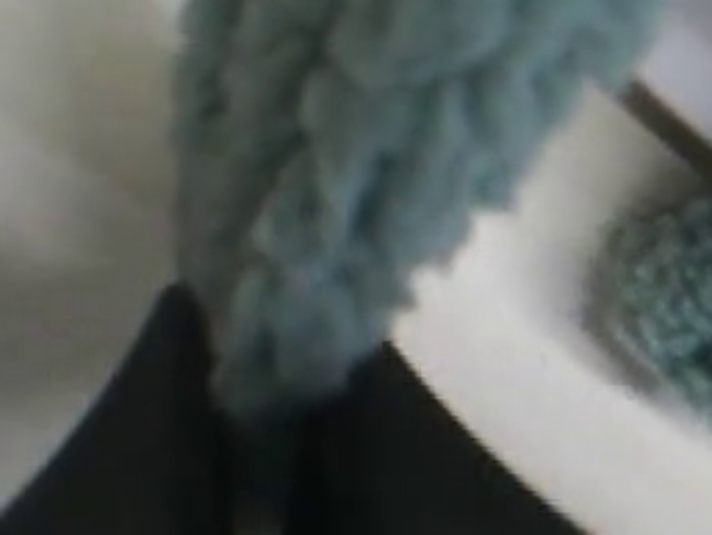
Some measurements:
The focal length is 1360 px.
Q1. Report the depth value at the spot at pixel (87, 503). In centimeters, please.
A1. Approximately 8.2 centimetres

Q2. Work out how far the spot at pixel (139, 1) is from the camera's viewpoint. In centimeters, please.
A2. Approximately 13.4 centimetres

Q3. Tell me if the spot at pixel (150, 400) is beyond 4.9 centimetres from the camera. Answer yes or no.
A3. Yes

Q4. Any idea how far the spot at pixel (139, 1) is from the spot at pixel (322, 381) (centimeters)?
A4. Approximately 5.3 centimetres

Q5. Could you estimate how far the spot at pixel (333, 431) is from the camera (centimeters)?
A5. Approximately 9.2 centimetres

